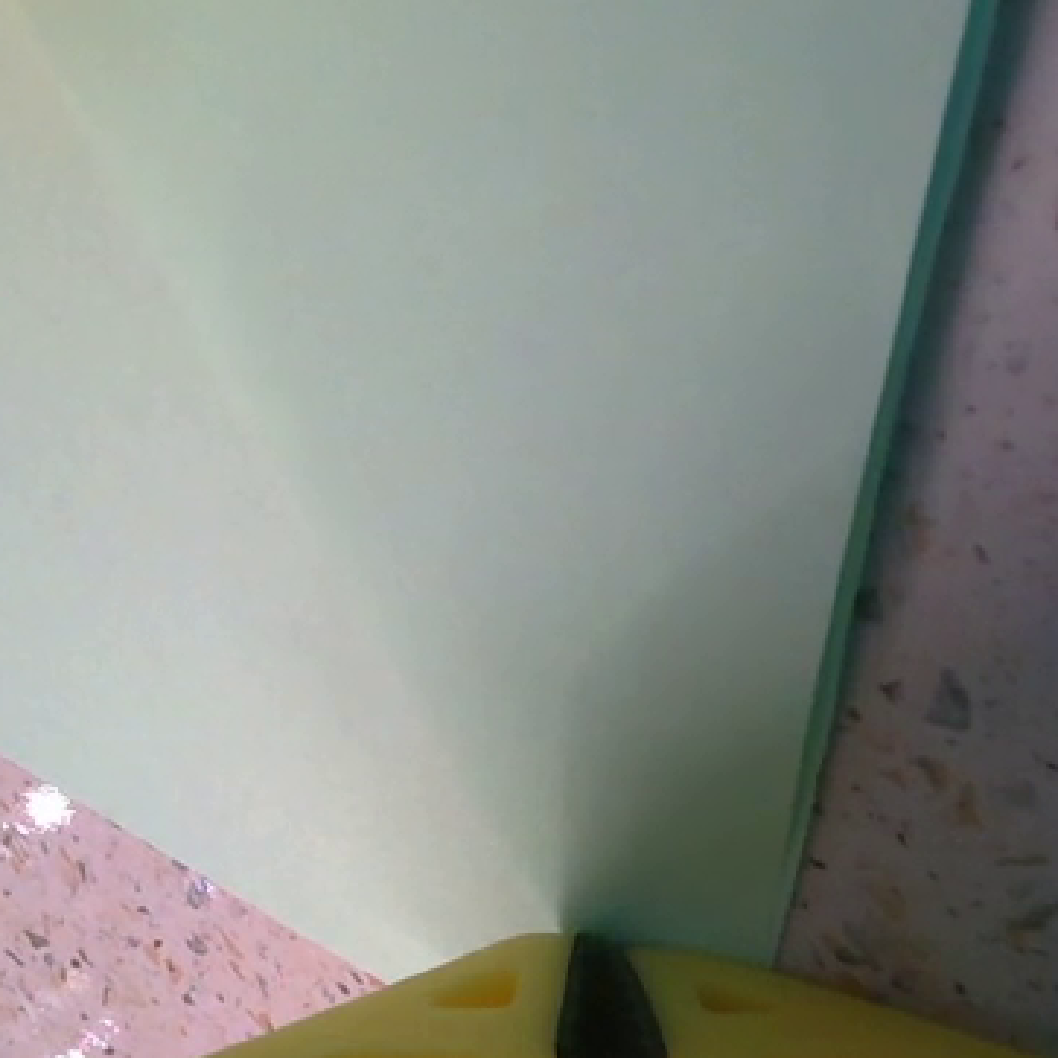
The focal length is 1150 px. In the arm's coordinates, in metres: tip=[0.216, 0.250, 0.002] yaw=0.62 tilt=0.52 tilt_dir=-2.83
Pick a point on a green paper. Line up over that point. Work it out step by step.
Green paper: pixel (432, 234)
Spot straight below the gripper: (612, 989)
Error right in the picture ≈ -0.012 m
Error up in the picture ≈ 0.059 m
Picture right, in the arm's axes = (cos(yaw), sin(yaw)) = (cos(0.62), sin(0.62)) = (0.814, 0.581)
Picture up, in the arm's axes = (-sin(yaw), cos(yaw)) = (-0.581, 0.814)
Move = error right · picture right + error up · picture up = -0.012 · (0.814, 0.581) + 0.059 · (-0.581, 0.814) = (-0.044, 0.041) m
Goal = tip + move = (0.216, 0.250) + (-0.044, 0.041) = (0.172, 0.291) m
Distance to move = √((-0.044)² + 0.041²) = 0.060 m
Lined up before moving (within 0.02 m)? 0.060 ≥ 0.02, so no
